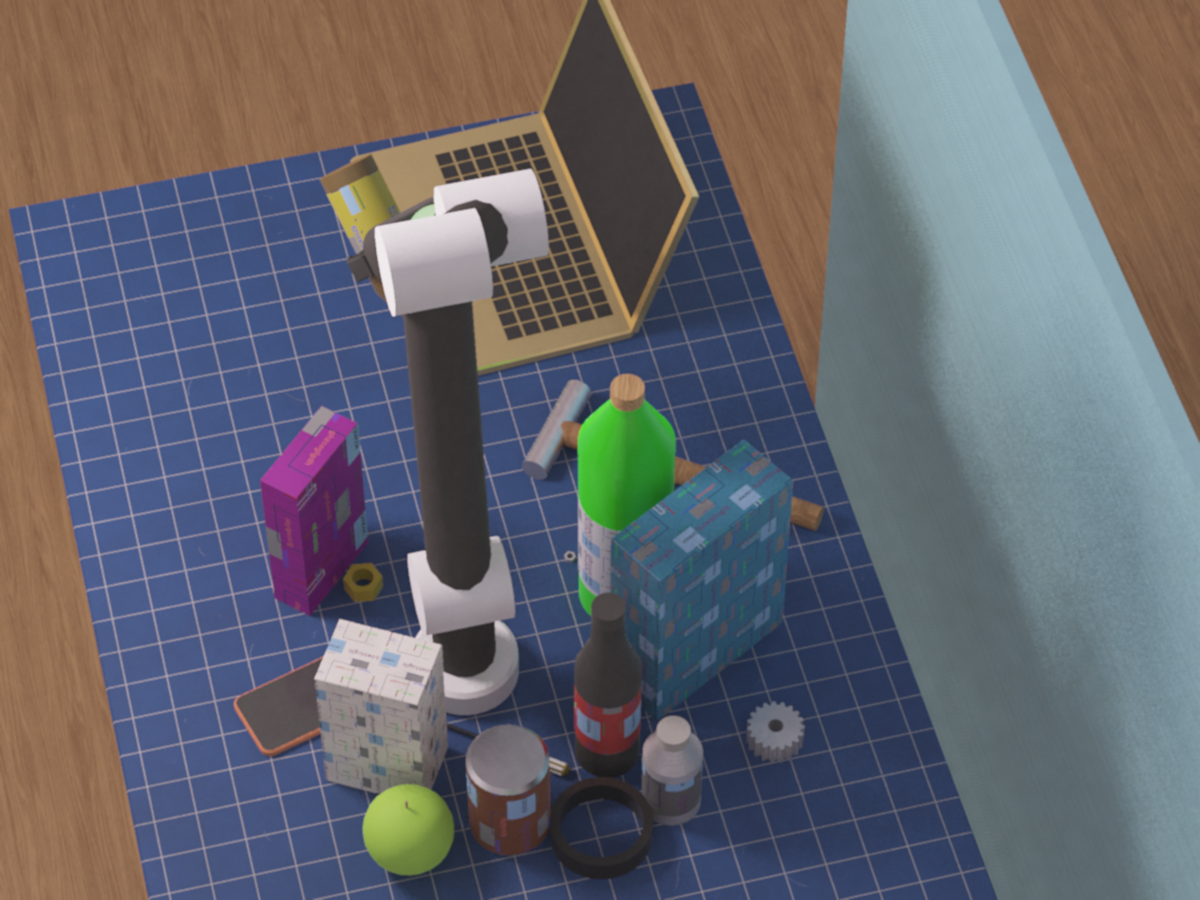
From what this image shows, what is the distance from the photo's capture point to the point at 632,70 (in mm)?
3510

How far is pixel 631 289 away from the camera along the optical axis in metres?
3.531

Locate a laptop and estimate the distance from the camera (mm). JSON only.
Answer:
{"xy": [588, 196], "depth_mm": 3614}

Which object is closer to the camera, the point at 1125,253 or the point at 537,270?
the point at 537,270

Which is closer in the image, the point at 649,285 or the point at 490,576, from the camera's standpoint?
the point at 490,576

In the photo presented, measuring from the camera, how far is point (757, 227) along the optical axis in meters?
4.738

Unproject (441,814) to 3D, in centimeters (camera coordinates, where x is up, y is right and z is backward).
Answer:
(-32.4, -14.1, -312.8)

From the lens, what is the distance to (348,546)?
3.348m

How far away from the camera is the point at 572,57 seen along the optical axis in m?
3.635

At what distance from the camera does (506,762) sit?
3.107m

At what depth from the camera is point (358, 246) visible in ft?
10.608

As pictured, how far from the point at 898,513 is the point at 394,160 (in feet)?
2.399

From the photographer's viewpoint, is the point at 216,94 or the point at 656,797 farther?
the point at 216,94

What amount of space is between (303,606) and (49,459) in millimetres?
1248

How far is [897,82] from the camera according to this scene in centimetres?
360.7

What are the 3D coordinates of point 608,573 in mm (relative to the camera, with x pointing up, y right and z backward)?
(-115, 8, -3263)

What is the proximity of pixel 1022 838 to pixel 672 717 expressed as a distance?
72.1cm

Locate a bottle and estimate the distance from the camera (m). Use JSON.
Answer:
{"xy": [607, 693], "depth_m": 3.117}

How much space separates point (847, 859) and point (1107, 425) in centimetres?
45.5
